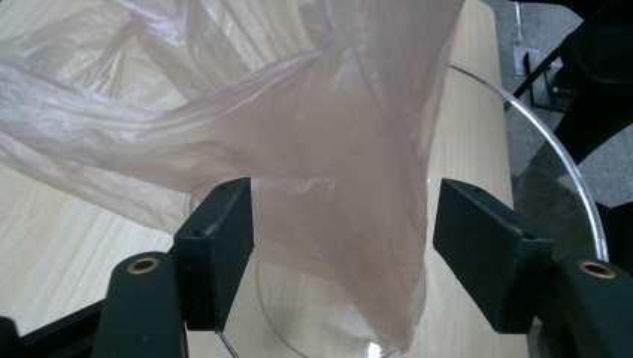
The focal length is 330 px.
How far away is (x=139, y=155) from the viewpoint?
0.289 metres

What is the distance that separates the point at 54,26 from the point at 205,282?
0.442 m

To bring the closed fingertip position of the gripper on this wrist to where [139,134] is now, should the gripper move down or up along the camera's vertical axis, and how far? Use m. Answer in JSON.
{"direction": "up", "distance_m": 0.048}

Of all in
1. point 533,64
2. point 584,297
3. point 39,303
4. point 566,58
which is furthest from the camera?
point 533,64

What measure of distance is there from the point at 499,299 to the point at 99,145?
0.329 metres

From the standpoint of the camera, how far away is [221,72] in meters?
0.321

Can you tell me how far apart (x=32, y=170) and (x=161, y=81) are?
0.463ft

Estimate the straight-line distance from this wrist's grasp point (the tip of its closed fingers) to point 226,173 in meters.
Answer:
0.193

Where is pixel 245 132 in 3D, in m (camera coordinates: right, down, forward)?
(-0.063, -0.042, 0.287)

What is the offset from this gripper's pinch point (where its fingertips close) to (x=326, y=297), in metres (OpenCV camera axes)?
(-0.002, 0.087, 0.145)

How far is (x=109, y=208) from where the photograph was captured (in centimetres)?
27.9

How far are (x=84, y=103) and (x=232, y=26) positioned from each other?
0.162 metres

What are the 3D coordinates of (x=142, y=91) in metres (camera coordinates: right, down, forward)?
(-0.177, -0.089, 0.327)

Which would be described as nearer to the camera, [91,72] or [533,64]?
[91,72]

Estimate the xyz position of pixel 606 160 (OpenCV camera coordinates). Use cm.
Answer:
(104.4, -6.8, 115.7)

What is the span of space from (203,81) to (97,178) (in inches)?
5.21

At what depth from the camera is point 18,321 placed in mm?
239

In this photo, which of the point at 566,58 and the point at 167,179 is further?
the point at 566,58

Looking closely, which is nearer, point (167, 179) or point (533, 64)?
point (167, 179)

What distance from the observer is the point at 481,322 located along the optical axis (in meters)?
0.258

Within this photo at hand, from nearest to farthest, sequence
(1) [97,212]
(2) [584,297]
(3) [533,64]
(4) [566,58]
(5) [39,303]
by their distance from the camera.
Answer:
(2) [584,297] < (5) [39,303] < (1) [97,212] < (4) [566,58] < (3) [533,64]

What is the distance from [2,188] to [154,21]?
214 mm

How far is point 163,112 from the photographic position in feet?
1.006

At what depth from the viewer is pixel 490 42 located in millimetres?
414

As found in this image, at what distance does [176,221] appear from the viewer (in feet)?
0.901

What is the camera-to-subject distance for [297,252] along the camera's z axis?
0.265 m

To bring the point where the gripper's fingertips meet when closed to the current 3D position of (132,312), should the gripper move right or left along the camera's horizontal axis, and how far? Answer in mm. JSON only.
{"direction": "left", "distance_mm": 39}
